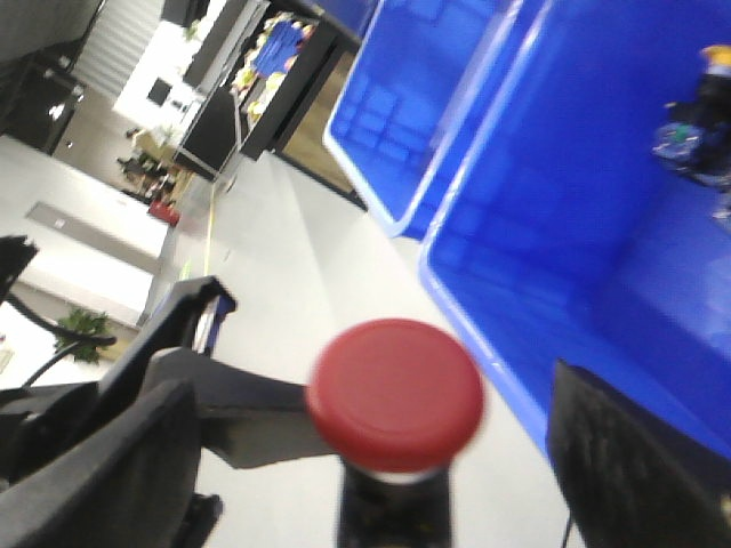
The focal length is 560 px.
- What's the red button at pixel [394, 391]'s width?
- That'd be about 3.7cm.
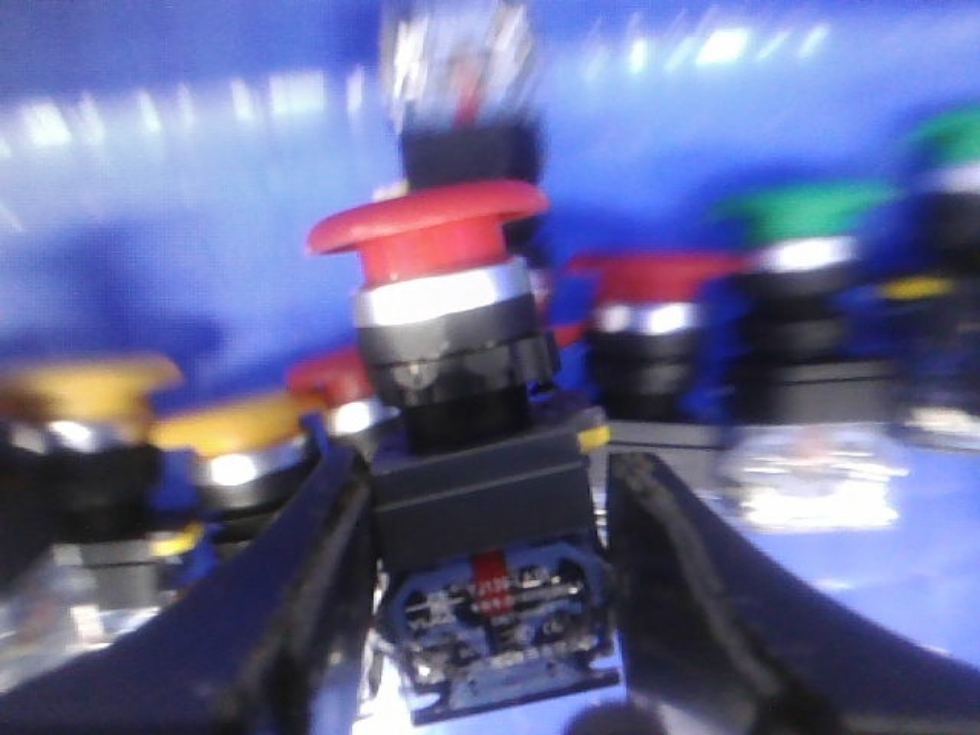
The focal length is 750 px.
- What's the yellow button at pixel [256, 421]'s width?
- That'd be about 1.1cm.
